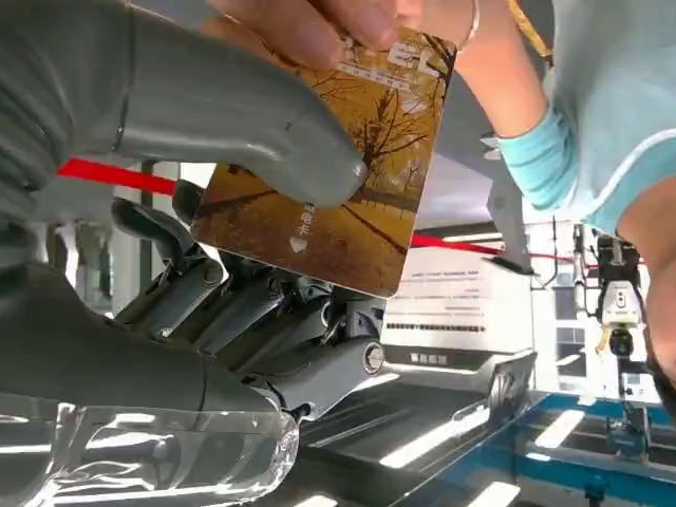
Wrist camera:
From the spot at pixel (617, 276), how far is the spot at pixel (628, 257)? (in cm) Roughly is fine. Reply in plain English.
The direct distance between the spot at pixel (617, 276) and the spot at pixel (628, 257) works out to 15 cm.
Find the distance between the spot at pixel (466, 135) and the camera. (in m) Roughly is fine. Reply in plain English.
From the lens, the spot at pixel (466, 135) is about 3.06 m away.
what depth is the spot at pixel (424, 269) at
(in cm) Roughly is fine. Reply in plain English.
Along the camera's viewing axis, the spot at pixel (424, 269) is 677 cm out.
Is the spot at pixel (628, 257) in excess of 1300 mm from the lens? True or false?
true
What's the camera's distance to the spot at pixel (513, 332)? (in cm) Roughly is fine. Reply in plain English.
Seen from the camera, the spot at pixel (513, 332) lies at a depth of 593 cm.
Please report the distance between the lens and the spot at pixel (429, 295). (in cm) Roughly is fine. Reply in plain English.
The spot at pixel (429, 295) has a depth from the camera of 669 cm.
